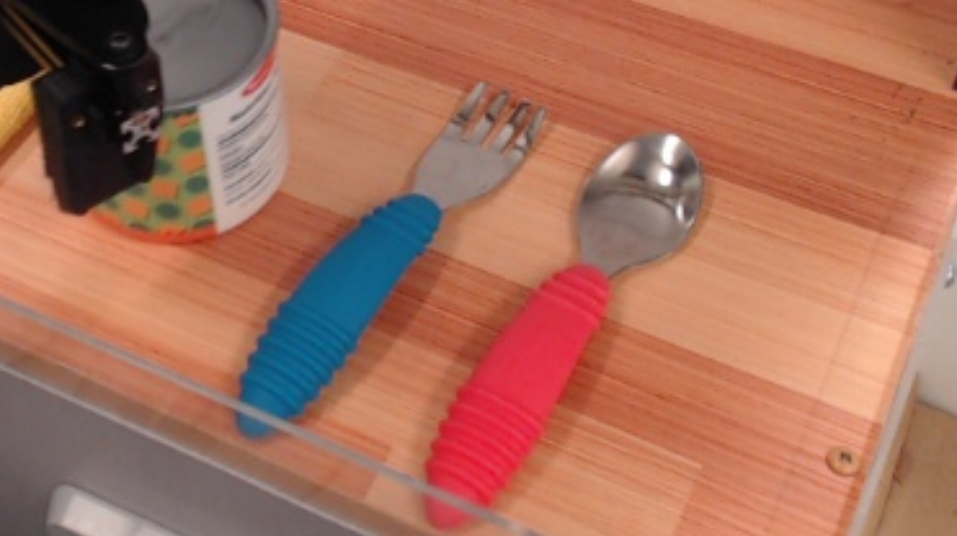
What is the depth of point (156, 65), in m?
0.373
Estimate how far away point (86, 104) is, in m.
0.366
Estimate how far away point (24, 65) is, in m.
0.440
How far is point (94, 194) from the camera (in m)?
0.400
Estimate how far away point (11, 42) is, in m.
0.432
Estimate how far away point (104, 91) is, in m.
0.367
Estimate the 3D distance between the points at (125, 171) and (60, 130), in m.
0.038
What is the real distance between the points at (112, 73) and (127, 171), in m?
0.053
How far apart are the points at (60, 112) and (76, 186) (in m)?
0.029
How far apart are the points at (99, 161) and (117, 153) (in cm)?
0.5
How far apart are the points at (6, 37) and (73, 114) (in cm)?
7.4
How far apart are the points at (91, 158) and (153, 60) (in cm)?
3.6
